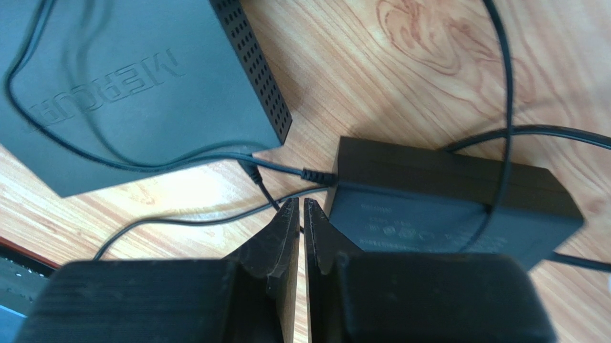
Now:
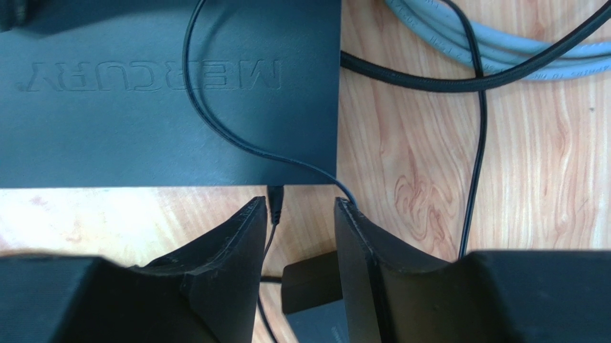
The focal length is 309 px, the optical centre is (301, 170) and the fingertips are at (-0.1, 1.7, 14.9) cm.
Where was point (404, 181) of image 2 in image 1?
[387, 7]
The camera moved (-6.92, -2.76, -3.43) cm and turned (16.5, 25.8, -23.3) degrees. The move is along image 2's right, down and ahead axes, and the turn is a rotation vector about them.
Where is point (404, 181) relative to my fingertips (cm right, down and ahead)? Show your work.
Same point in image 1: (387, 7)
Lens distortion: small
Without the rotation = (387, 7) rotated by (-16.5, -25.8, 23.3) degrees = (280, 126)
Disparity in x = 280 - 404 = -124 px
Pixels from centre = 280 - 301 = -21 px
Depth = (focal length · move right - pixels from centre · move ahead) / disparity = (309 · (-6.92) - (-21) · (-3.43)) / (-124) = (-2138.28 - 72.03) / (-124) = -2210.31 / (-124) = 17.8 cm
Right of the camera = (x - centre x) · depth / focal length = (404 - 301) · 17.8 / 309 = 5.9 cm
Down from the camera = (y - centre y) · depth / focal length = (181 - 170) · 17.8 / 309 = 0.6 cm
From the fingertips = (right, down, depth) - fingertips = (5.9, 0.6, 17.8) - (-0.1, 1.7, 14.9) = (6.0, -1.1, 2.9) cm
If I closed now, would that point be between the fingertips? no
